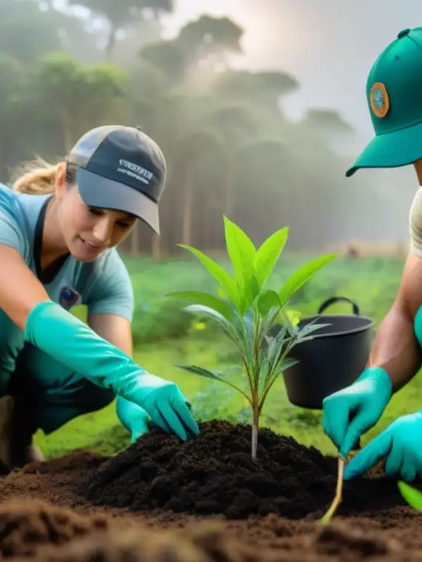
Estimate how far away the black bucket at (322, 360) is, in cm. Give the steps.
Endpoints: (348, 298), (310, 409)
Actual span ≈ 36.6 cm
Apparent span = √((348 - 310)² + (409 - 298)²) = 117 px
Focal length ≈ 580 px
Depth = focal length · actual span / apparent span = 580 · 36.6 / 117 = 181.4 cm
